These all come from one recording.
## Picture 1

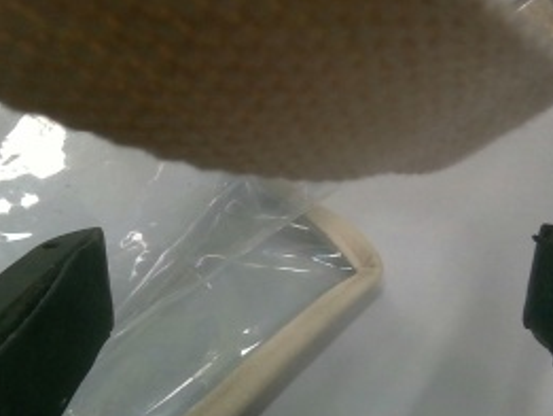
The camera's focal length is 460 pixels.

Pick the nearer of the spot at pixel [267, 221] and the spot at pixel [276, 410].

The spot at pixel [276, 410]

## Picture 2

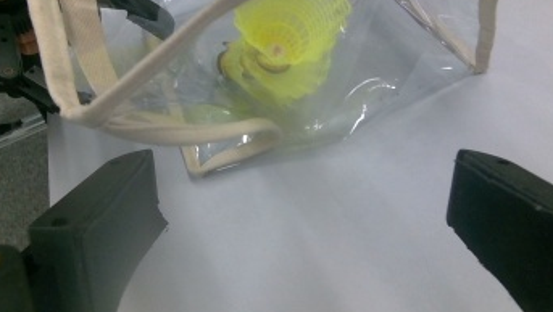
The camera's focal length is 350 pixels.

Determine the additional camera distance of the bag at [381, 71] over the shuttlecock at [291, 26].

3 inches

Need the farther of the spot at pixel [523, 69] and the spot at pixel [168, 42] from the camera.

The spot at pixel [523, 69]

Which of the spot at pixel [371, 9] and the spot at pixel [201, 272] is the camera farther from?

The spot at pixel [371, 9]

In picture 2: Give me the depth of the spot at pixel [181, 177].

10 inches

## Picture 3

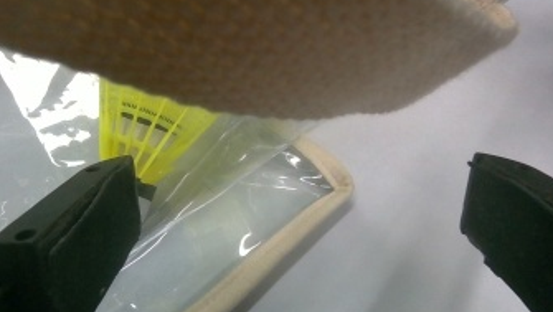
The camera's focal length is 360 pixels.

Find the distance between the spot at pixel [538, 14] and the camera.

15 inches

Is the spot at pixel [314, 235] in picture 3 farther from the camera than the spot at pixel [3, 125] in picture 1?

Nope

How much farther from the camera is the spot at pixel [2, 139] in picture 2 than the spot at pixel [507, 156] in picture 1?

38 inches

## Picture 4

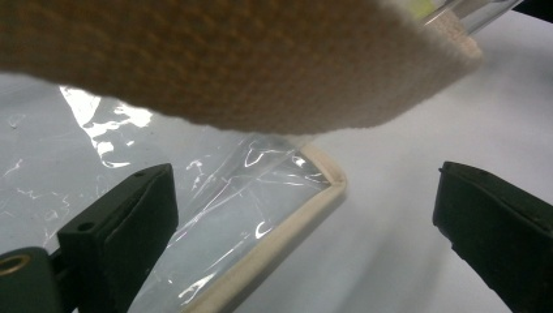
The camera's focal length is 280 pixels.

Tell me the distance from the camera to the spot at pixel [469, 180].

3 inches

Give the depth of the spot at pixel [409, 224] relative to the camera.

7 inches

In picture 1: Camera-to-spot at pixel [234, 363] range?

6 inches

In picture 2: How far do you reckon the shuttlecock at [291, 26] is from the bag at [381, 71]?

4 inches

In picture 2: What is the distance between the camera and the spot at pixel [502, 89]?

11 inches

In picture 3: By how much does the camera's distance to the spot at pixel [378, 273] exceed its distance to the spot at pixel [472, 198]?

3 inches

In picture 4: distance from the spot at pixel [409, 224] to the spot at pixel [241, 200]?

4 inches

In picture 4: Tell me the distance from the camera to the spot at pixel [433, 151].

8 inches

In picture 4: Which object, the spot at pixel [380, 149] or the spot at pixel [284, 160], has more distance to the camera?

The spot at pixel [380, 149]

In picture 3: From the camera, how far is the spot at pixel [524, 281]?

3 inches

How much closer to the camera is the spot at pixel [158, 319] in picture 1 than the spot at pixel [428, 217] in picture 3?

1 inch

